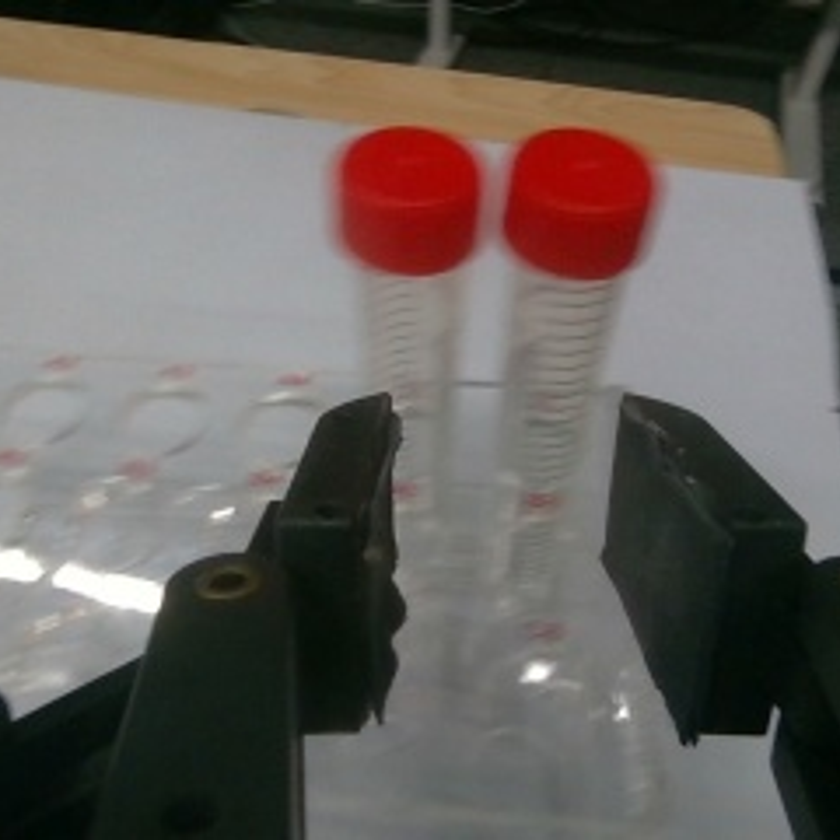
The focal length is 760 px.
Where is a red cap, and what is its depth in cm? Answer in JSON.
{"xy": [582, 187], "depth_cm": 9.6}
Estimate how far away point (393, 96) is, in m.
0.394
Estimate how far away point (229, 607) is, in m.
0.066
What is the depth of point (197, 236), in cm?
29.0
